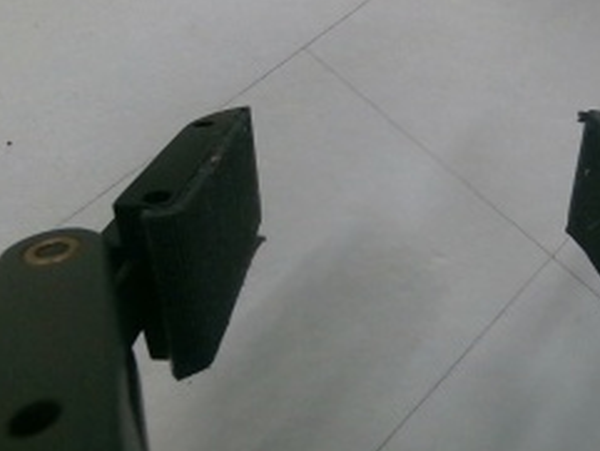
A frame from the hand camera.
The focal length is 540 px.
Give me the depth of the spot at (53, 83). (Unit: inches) 6.5 in
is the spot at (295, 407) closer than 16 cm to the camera yep
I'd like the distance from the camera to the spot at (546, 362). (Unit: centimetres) 11.7 cm
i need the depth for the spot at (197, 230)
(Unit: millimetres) 84 mm
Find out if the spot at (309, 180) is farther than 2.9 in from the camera yep
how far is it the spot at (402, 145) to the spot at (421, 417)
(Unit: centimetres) 6.9 cm
